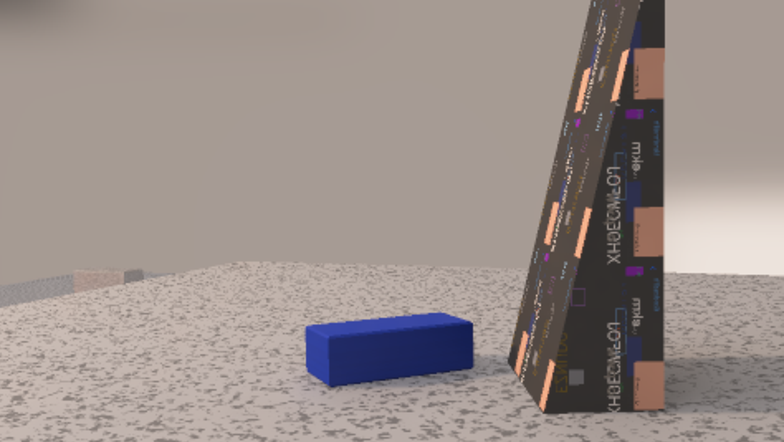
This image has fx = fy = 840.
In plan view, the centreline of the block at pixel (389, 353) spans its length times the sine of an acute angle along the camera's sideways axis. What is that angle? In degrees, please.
66
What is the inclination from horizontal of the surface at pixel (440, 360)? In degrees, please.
90
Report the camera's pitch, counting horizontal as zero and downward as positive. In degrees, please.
3
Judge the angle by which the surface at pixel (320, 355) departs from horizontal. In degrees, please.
90
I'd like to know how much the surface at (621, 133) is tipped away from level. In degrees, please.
90
